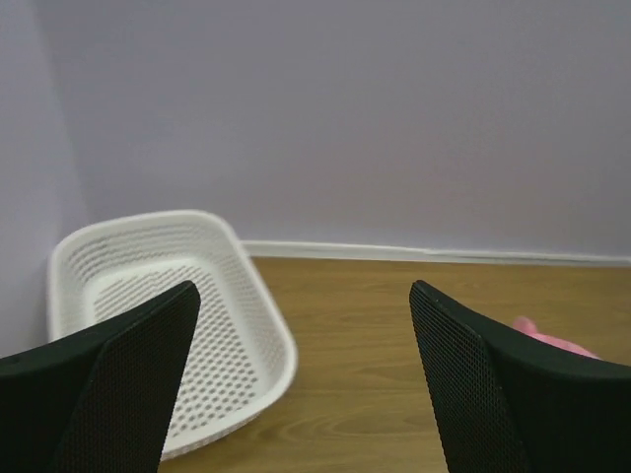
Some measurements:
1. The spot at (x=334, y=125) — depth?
59.0 centimetres
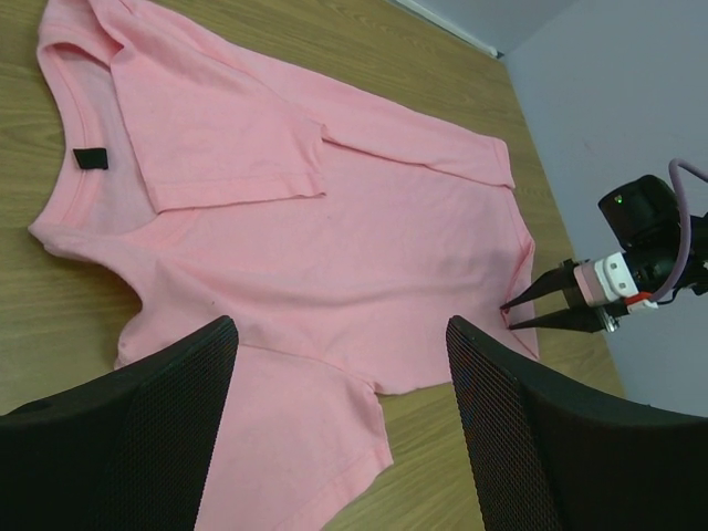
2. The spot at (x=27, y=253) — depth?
25.9 centimetres
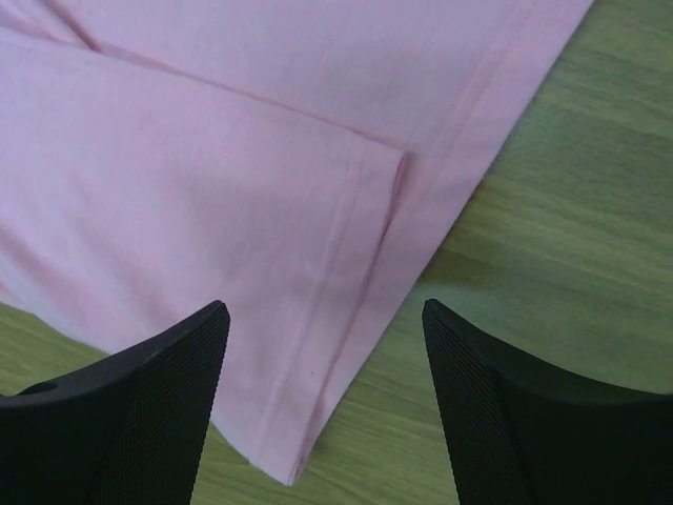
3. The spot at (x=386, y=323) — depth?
19.5 centimetres
